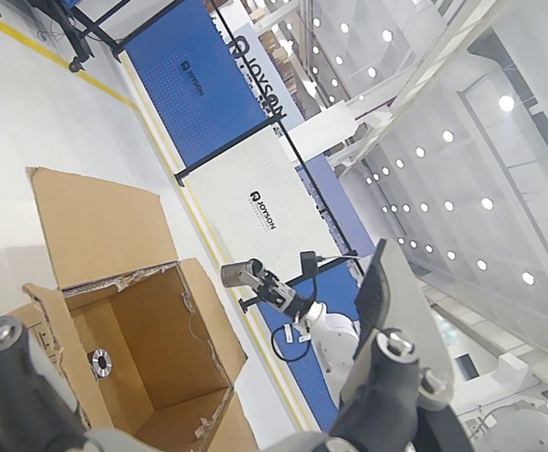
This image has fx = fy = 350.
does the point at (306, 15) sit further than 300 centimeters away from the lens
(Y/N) Y.
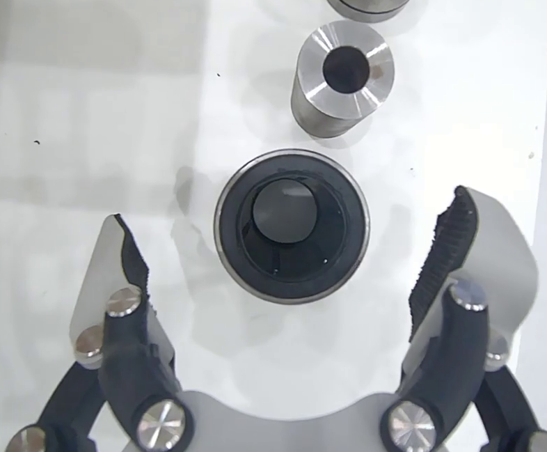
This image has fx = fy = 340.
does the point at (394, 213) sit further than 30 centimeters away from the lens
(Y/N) N.
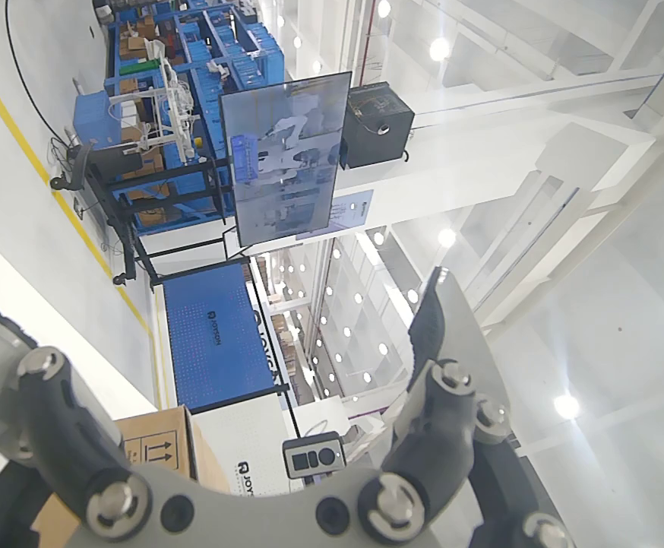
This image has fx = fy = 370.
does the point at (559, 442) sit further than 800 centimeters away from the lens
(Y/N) N.
